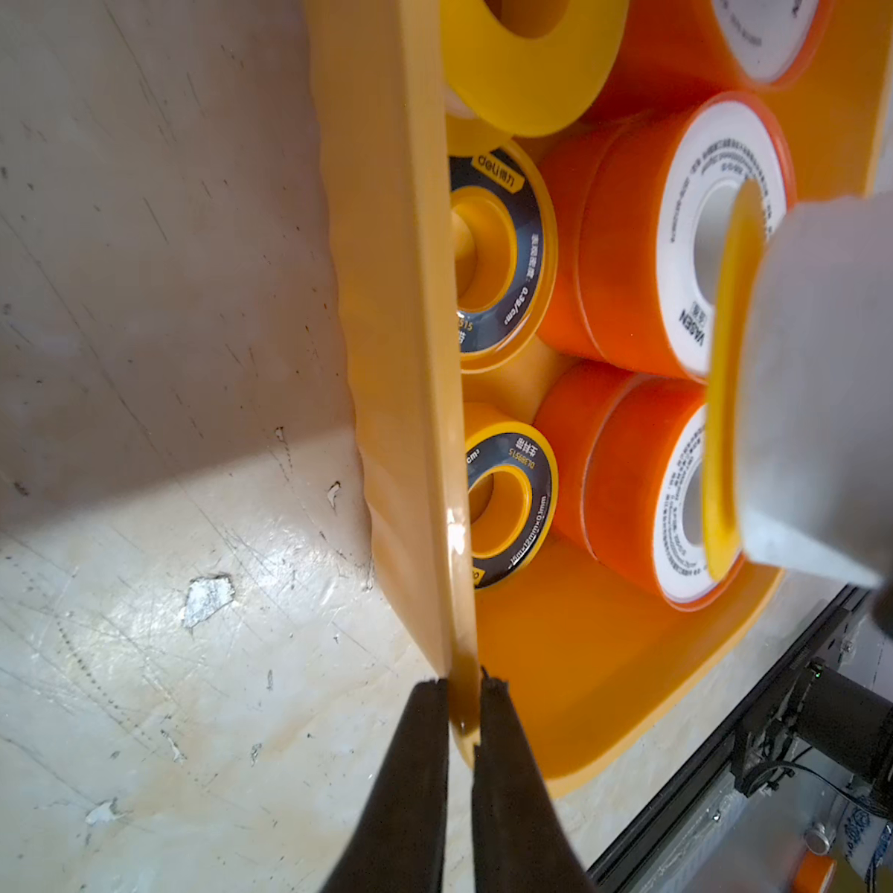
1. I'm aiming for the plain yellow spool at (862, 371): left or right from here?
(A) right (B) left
A
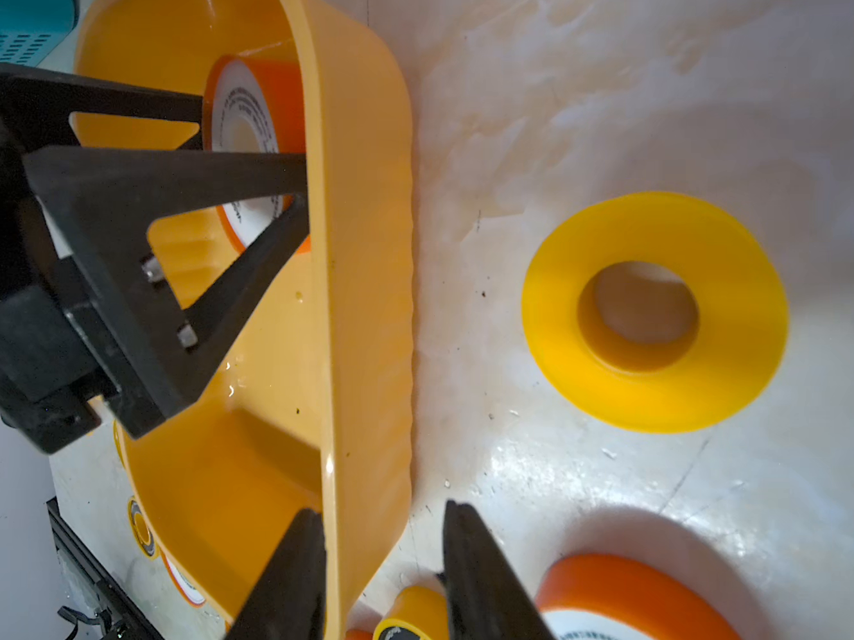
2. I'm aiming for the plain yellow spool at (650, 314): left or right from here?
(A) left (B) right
B
